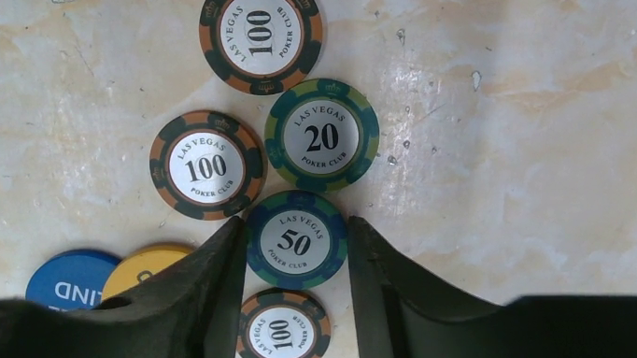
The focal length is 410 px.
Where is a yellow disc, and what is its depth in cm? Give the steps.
Pixel: (152, 259)
Opposite edges: (104, 286), (176, 244)
Span in pixels = sqrt((176 - 104)^2 + (286 - 244)^2) = 83 px
True span: about 3.1 cm
Depth = focal length * true span / span in pixels = 410 * 3.1 / 83 = 15.3 cm
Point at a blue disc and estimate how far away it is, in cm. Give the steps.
Pixel: (67, 282)
Opposite edges: (42, 266), (101, 290)
Span in pixels = sqrt((101 - 42)^2 + (290 - 266)^2) = 64 px
True span: about 2.4 cm
Depth = focal length * true span / span in pixels = 410 * 2.4 / 64 = 15.4 cm
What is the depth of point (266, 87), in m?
0.137
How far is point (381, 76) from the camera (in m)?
0.137
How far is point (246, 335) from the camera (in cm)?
16.3
